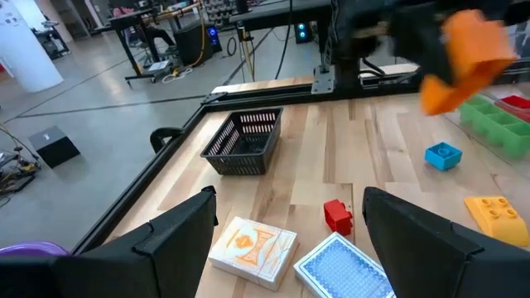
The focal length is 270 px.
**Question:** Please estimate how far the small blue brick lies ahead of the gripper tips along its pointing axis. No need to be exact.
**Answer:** 25 cm

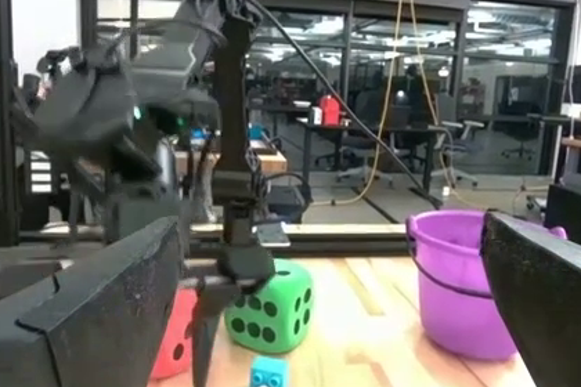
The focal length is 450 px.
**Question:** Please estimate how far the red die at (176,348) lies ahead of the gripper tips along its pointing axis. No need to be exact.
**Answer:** 24 cm

